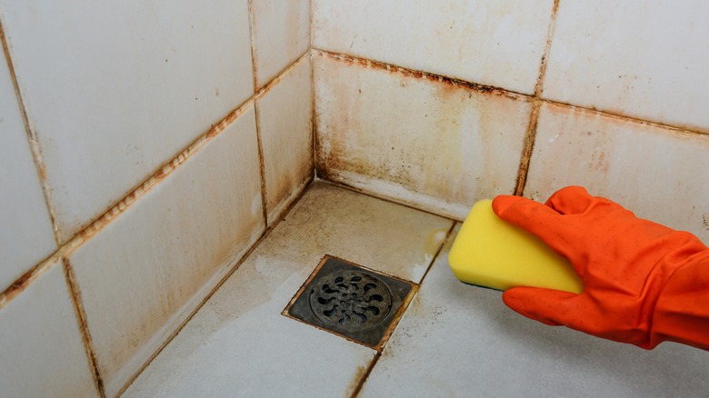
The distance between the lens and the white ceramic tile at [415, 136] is 39.9 inches.
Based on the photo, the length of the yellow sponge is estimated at 4.7 inches.
